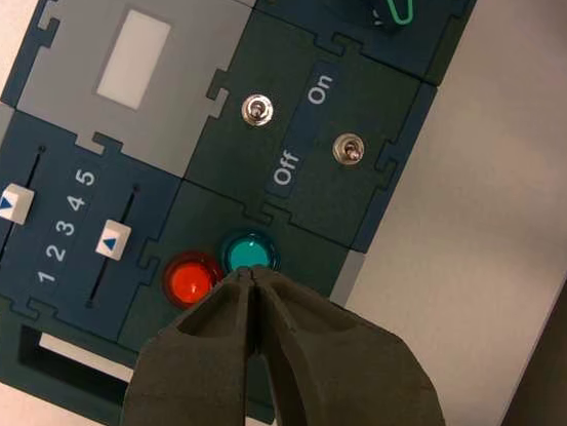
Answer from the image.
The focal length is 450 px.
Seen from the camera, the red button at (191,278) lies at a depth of 23.3 cm.
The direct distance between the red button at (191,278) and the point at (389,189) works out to 11.8 cm.
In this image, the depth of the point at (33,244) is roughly 22.8 cm.
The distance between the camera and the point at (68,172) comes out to 22.8 cm.
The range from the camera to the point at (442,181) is 34.4 cm.
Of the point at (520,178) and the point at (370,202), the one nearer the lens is the point at (370,202).
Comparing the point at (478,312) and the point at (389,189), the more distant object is the point at (478,312).
